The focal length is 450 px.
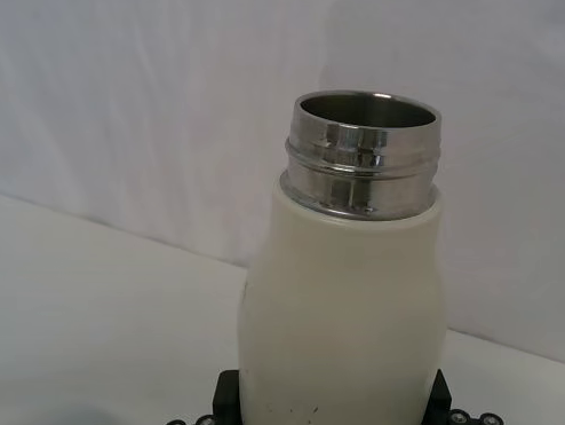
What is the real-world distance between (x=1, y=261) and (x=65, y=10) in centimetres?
23.8

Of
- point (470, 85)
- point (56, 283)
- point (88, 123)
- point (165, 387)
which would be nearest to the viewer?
point (470, 85)

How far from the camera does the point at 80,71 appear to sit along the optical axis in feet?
1.388

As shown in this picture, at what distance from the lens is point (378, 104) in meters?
0.137

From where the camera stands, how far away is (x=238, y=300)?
1.326 ft

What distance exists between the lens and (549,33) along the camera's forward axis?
25.7 cm

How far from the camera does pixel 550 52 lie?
0.260 metres

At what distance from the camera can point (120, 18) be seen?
1.246 ft

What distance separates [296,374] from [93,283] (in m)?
0.344

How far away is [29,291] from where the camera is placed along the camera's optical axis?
1.332 ft

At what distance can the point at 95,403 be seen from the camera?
30.0cm

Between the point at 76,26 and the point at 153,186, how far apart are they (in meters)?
0.149

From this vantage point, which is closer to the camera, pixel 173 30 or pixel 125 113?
pixel 173 30

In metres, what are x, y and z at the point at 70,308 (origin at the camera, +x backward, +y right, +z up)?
(-0.387, -0.179, -0.082)

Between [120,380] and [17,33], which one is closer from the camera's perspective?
[120,380]

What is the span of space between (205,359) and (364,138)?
0.280 meters

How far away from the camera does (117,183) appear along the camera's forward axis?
471 millimetres

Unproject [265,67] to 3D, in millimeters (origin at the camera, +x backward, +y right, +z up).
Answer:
(-344, -12, 108)

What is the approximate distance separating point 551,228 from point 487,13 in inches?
5.91

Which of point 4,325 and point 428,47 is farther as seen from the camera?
point 4,325

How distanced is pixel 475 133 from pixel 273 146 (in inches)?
6.09

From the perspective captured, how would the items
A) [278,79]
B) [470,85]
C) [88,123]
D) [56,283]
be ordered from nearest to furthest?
1. [470,85]
2. [278,79]
3. [56,283]
4. [88,123]

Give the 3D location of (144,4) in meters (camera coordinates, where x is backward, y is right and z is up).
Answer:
(-0.365, -0.106, 0.161)
